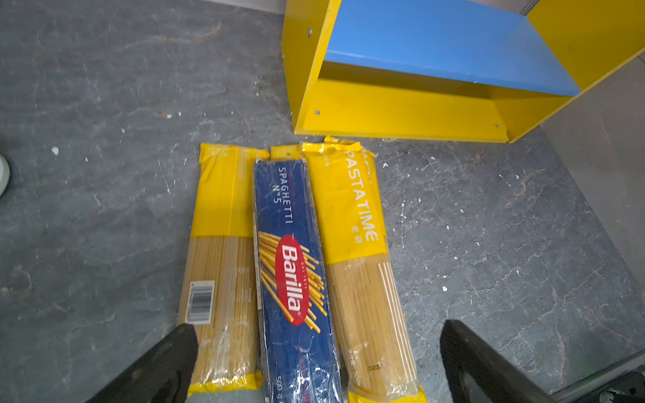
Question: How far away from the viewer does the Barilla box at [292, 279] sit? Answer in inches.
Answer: 10.2 inches

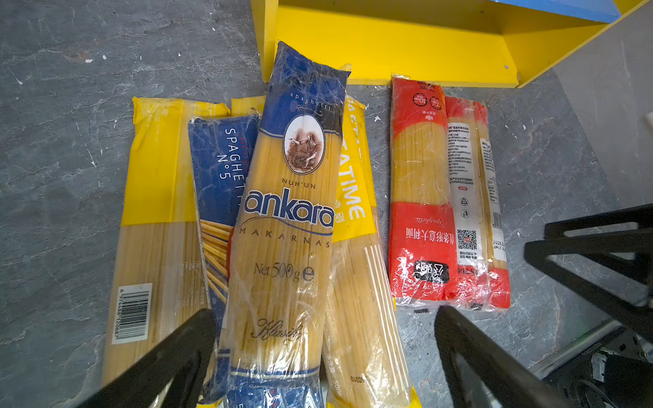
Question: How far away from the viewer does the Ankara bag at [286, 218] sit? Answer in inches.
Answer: 7.0 inches

